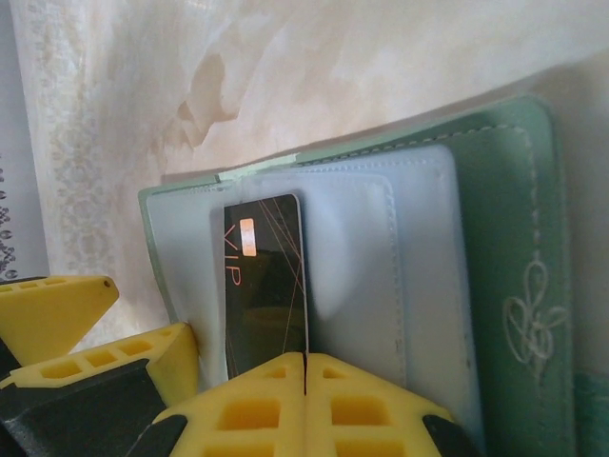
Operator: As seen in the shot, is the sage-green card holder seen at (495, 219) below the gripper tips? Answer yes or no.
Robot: no
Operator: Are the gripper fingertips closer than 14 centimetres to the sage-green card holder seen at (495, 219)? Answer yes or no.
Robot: yes
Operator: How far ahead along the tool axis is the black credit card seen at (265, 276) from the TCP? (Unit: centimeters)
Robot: 2.4 centimetres
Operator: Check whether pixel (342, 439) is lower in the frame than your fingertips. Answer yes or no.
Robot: yes
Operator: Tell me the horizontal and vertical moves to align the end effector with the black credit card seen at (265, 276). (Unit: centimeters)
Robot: 1.2 centimetres left and 1.3 centimetres up
